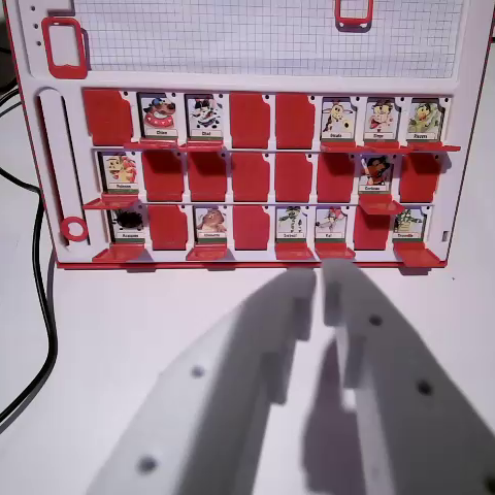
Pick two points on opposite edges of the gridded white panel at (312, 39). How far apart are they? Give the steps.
Real span ≈ 24.0 cm
Edge pixels: (88, 39), (456, 39)
Span in the image = 456 − 88 = 368 px
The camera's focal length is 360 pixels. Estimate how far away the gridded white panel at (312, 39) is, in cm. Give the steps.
Distance from the camera = focal length × real span / span in the image = 360 × 24.0 / 368 = 23.5 cm
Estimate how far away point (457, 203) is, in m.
0.276
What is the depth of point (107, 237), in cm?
27.6
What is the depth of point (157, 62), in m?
0.236
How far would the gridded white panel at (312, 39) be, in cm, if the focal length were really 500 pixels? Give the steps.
Distance from the camera = focal length × real span / span in the image = 500 × 24.0 / 368 = 32.6 cm
